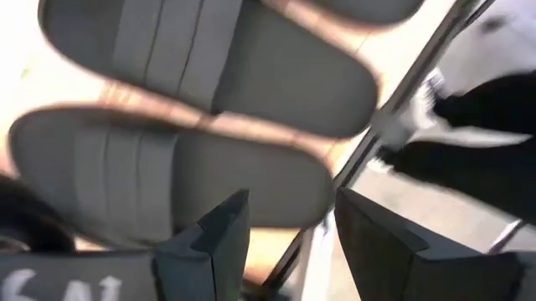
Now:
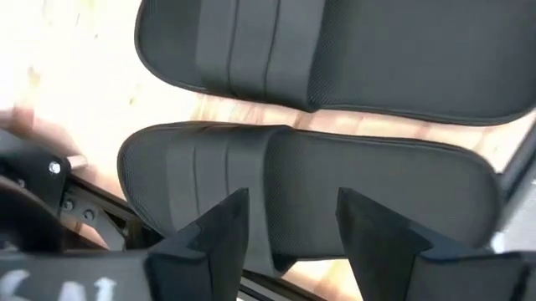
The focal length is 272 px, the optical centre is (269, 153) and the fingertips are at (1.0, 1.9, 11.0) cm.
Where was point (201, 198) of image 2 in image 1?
[111, 188]
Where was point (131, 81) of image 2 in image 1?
[24, 52]
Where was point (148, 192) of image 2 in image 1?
[48, 176]
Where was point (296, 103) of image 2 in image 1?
[202, 105]
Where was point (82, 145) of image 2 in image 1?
out of view
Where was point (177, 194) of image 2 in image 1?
[86, 184]
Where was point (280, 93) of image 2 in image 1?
[188, 100]
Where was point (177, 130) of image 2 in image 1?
[85, 118]
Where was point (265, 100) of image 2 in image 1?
[174, 97]
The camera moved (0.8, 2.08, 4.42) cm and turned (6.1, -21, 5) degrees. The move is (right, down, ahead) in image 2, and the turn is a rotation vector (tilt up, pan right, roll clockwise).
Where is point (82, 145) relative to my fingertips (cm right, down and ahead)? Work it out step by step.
In image 1: out of view, so can't triangulate
Depth by eye ≈ 24.3 cm
Right of the camera ≈ -16.9 cm
Down from the camera ≈ -0.7 cm
Offset = (right, down, depth) - fingertips = (-16.9, -0.7, 24.3) - (1.0, 1.9, 11.0) = (-17.9, -2.6, 13.3) cm
Would the fingertips close on that exact spot? no
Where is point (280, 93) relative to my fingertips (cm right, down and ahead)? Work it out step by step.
In image 1: (188, 100)
Lens distortion: small
Without the rotation = (188, 100) rotated by (-6.1, 21, -5) degrees = (288, 134)
Disparity in y = 134 - 93 = 41 px
Pixels from centre = 134 - 153 = -19 px
Depth = (focal length · move down - pixels from centre · move ahead) / disparity = (272 · 2.08 - (-19) · 4.42) / 41 = (565.76 - (-83.98)) / 41 = 649.74 / 41 = 15.8 cm
Right of the camera = (x - centre x) · depth / focal length = (280 - 269) · 15.8 / 272 = 0.6 cm
Down from the camera = (y - centre y) · depth / focal length = (93 - 153) · 15.8 / 272 = -3.5 cm
Offset = (right, down, depth) - fingertips = (0.6, -3.5, 15.8) - (1.0, 1.9, 11.0) = (-0.4, -5.4, 4.8) cm
Would the fingertips close on that exact spot? no
